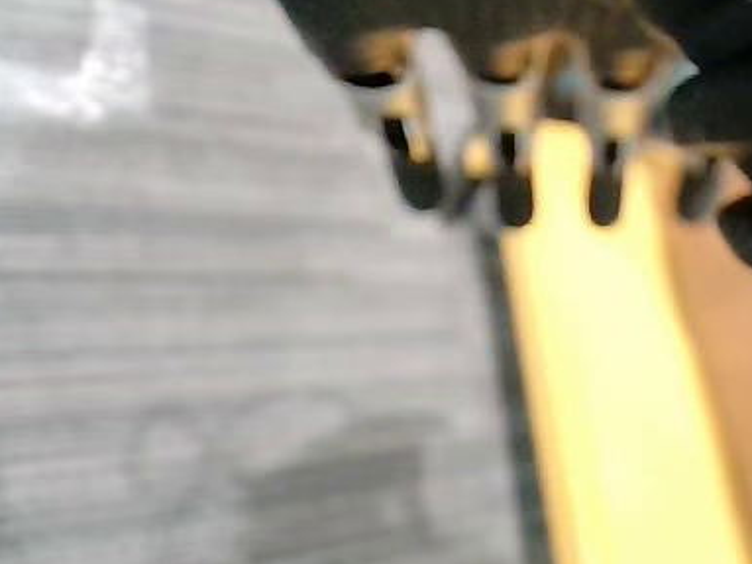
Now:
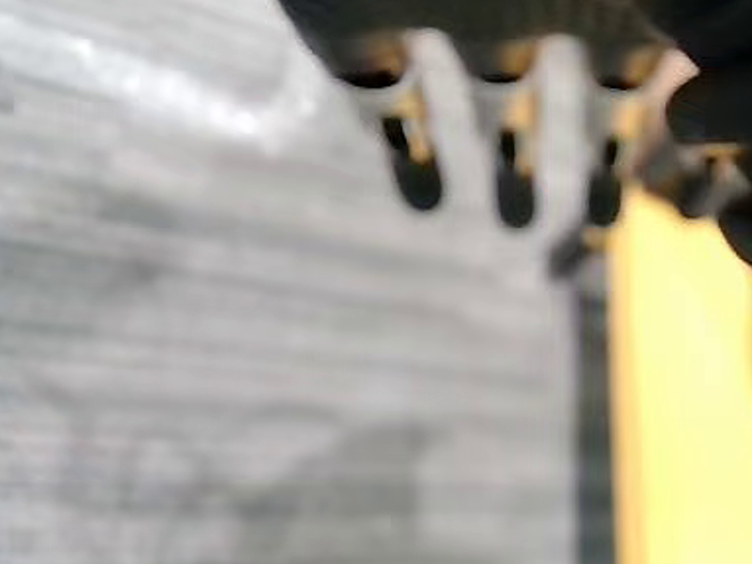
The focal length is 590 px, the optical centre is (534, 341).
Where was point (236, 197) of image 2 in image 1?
[59, 181]
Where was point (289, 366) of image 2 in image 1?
[159, 360]
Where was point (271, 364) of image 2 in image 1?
[137, 361]
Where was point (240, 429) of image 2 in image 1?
[113, 437]
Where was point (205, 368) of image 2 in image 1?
[58, 378]
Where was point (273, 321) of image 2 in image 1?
[131, 314]
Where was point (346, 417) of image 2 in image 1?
[236, 404]
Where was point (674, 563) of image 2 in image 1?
[592, 493]
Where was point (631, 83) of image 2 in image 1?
on the gripper
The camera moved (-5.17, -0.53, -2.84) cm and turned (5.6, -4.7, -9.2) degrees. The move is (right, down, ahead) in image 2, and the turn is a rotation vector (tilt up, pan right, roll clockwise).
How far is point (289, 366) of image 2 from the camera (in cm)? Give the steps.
In image 1: (159, 360)
Lens distortion: small
Without the rotation = (159, 360) rotated by (-5.6, 4.7, 9.2) degrees = (220, 362)
Parallax in x = 220 - 289 = -69 px
Pixels from centre = 220 - 534 = -314 px
Depth = (focal length × move right - pixels from centre × move ahead) / parallax = (590 × (-5.17) - (-314) × (-2.84)) / (-69) = (-3050.3 - 891.76) / (-69) = -3942.06 / (-69) = 57.1 cm
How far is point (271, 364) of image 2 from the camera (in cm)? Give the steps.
In image 1: (137, 361)
Lens distortion: small
Without the rotation = (137, 361) rotated by (-5.6, 4.7, 9.2) degrees = (200, 359)
Parallax in x = 200 - 271 = -71 px
Pixels from centre = 200 - 534 = -334 px
Depth = (focal length × move right - pixels from centre × move ahead) / parallax = (590 × (-5.17) - (-334) × (-2.84)) / (-71) = (-3050.3 - 948.56) / (-71) = -3998.86 / (-71) = 56.3 cm
